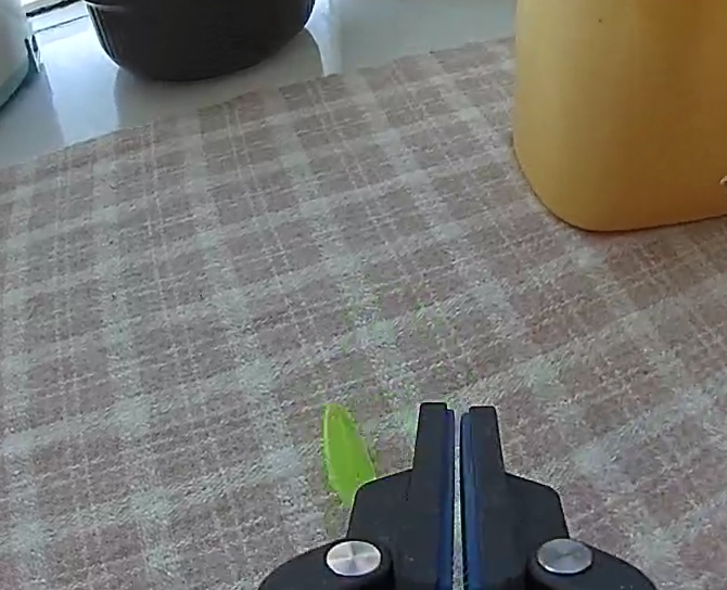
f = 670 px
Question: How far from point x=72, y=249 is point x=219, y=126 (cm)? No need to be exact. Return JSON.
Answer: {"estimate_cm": 11}

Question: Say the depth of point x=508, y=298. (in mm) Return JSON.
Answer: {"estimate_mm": 263}

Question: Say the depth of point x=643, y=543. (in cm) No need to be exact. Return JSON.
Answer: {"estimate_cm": 19}

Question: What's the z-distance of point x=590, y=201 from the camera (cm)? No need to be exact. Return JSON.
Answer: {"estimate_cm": 27}

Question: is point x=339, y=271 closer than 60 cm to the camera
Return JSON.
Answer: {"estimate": true}

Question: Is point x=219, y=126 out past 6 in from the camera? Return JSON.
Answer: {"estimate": true}

